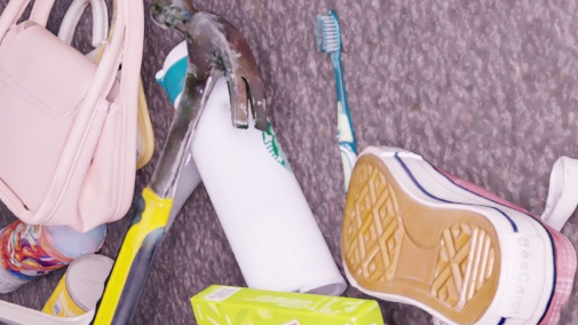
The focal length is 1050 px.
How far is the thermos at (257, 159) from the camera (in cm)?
78.8
